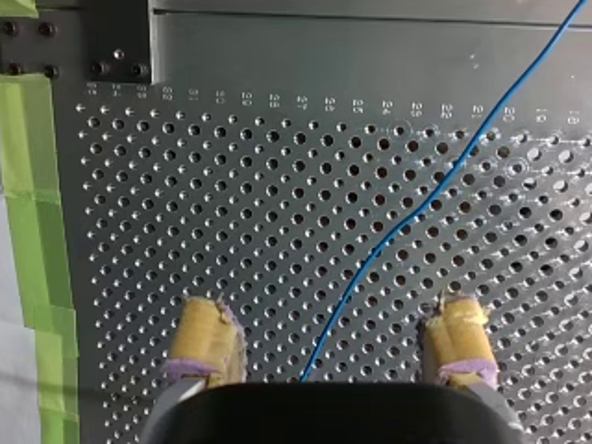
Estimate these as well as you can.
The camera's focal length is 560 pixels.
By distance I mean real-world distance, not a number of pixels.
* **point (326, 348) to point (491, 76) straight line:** 23.5 cm
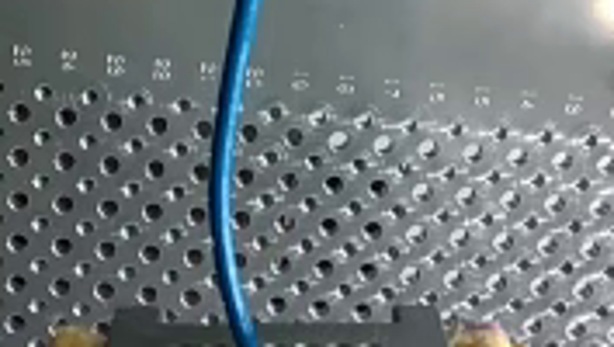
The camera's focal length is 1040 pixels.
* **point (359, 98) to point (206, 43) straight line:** 7.0 cm
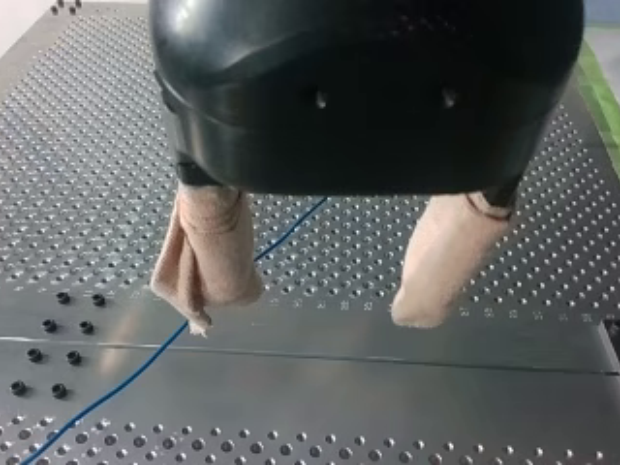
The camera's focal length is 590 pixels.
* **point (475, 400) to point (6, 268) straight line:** 41.2 cm
